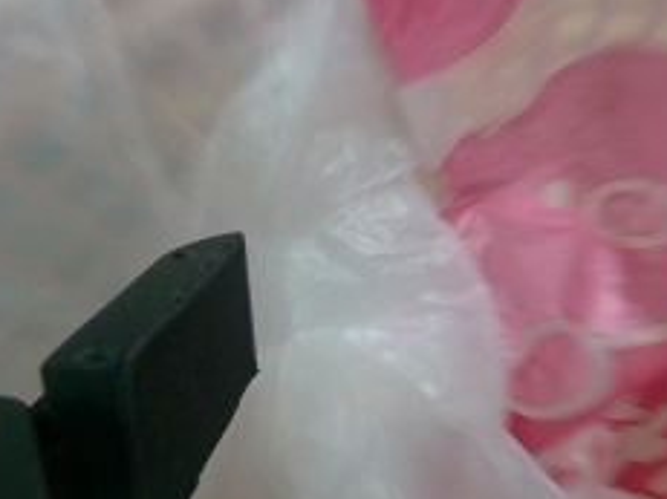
The z-distance from the camera to pixel 56,460 is 3 inches.
Pixel 96,497 lies at roughly 3 inches from the camera.
